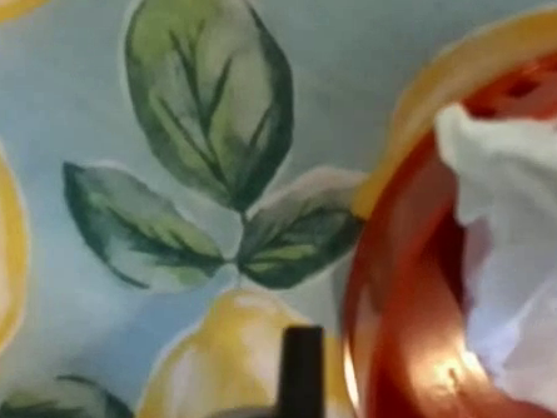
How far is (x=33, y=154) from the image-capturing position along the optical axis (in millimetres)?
216

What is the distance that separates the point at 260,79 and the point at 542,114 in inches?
3.40

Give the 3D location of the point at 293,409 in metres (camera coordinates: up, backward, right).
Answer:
(-0.029, -0.130, 0.002)

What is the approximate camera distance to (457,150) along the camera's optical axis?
12.6 cm

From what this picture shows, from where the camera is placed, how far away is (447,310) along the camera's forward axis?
20.3 cm

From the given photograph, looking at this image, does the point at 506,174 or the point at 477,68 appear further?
the point at 477,68

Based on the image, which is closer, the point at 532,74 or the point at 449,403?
the point at 532,74

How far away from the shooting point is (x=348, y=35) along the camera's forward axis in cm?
20.8

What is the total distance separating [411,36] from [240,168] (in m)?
0.049

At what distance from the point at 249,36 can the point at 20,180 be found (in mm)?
63

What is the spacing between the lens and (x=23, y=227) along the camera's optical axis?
219 millimetres

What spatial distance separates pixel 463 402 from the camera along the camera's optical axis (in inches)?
8.15

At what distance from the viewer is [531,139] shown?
118mm

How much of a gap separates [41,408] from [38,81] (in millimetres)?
79

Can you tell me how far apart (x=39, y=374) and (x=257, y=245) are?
63 millimetres

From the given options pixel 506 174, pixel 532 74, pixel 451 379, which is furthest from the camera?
pixel 451 379

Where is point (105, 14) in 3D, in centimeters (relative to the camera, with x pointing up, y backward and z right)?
(4.3, -20.9, -3.8)

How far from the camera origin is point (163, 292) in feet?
0.722

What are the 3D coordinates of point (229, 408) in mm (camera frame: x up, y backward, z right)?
(-49, -222, -12)

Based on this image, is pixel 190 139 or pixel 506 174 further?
pixel 190 139

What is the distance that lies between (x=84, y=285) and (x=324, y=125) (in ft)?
0.226

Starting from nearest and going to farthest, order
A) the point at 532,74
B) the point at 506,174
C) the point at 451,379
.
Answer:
the point at 506,174, the point at 532,74, the point at 451,379

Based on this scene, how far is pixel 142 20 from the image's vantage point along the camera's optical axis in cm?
20.9
